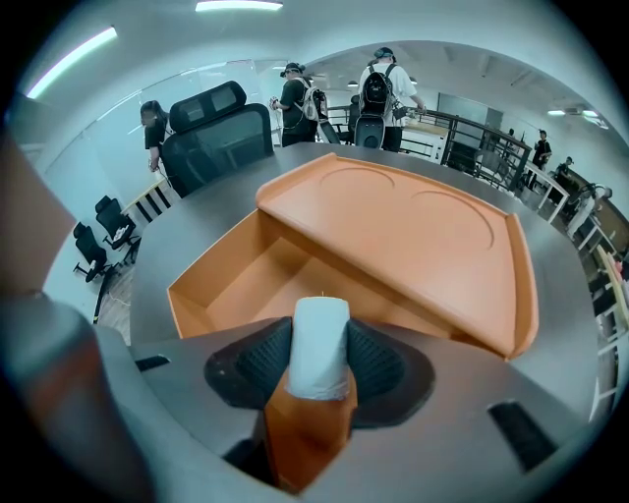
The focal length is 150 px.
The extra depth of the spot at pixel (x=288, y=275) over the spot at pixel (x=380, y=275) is 0.075 m.
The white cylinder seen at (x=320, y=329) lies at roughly 0.102 m from the camera.
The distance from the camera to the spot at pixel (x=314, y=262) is 0.178 m.
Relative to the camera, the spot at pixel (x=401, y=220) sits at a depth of 0.124 m.
